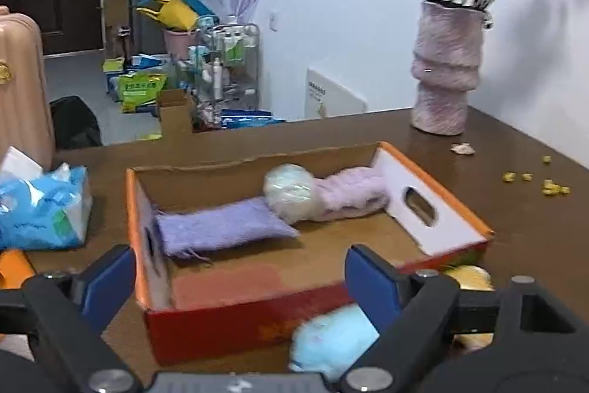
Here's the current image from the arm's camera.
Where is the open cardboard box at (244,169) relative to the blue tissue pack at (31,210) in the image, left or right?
right
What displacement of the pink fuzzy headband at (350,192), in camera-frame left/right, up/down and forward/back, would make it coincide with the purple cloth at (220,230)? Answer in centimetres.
left: 14.9, down: 3.1, back: 6.6
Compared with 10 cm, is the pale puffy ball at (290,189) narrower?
yes
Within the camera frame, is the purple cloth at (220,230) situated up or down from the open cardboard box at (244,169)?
down
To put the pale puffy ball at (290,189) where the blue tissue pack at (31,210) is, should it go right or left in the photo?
left
